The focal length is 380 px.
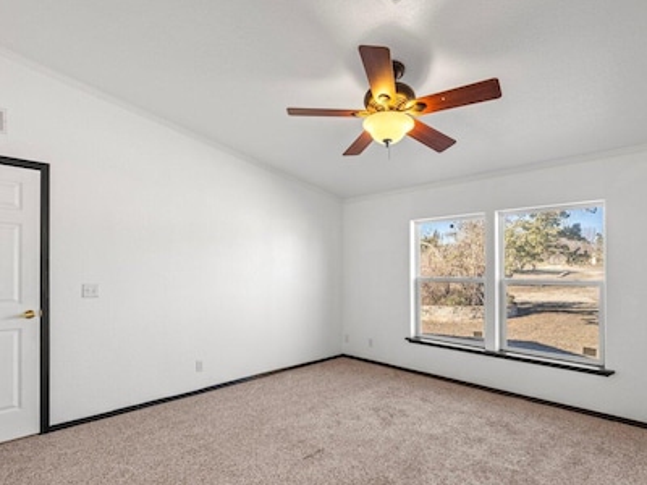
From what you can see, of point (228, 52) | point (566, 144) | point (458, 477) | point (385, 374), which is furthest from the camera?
point (385, 374)

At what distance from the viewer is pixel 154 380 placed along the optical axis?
12.0 ft

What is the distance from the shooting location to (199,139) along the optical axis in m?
4.18

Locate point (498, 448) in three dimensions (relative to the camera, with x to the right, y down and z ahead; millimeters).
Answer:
(1286, 1519, 2705)

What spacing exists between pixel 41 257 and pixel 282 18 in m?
2.60

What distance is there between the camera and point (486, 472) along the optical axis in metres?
2.37

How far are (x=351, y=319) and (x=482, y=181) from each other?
256cm

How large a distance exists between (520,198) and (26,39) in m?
4.43

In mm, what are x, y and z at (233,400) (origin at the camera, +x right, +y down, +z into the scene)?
(-902, 1602, 3755)

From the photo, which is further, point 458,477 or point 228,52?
point 228,52

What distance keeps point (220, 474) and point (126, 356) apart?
168 cm

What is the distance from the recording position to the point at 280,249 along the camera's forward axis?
492 centimetres

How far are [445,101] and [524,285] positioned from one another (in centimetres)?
255

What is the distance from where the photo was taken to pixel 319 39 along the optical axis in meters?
2.46

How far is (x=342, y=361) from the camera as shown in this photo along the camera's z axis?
529 centimetres

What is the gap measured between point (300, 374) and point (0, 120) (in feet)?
12.3

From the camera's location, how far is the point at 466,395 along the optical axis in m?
3.87

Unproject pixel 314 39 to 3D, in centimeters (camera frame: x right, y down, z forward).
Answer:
(-5, -125, 247)

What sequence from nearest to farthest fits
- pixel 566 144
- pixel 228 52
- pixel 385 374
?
1. pixel 228 52
2. pixel 566 144
3. pixel 385 374

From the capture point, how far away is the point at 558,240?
3.77m

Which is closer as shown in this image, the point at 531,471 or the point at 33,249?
the point at 531,471

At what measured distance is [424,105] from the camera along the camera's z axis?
226 centimetres

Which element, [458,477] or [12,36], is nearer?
[458,477]
